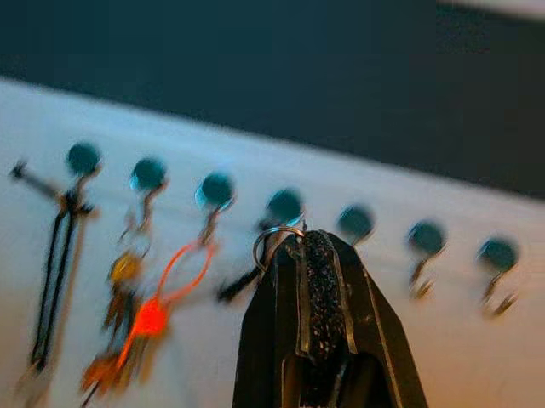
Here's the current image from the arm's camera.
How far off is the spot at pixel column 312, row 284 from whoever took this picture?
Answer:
~8.2 centimeters.
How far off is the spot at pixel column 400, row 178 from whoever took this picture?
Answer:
~19.6 centimeters.
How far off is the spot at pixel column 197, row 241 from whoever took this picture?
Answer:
~20.3 centimeters.
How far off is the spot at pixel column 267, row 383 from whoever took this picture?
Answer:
~6.2 centimeters.
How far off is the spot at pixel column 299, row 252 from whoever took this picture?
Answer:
~9.3 centimeters.
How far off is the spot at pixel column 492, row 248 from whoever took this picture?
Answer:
~19.3 centimeters.
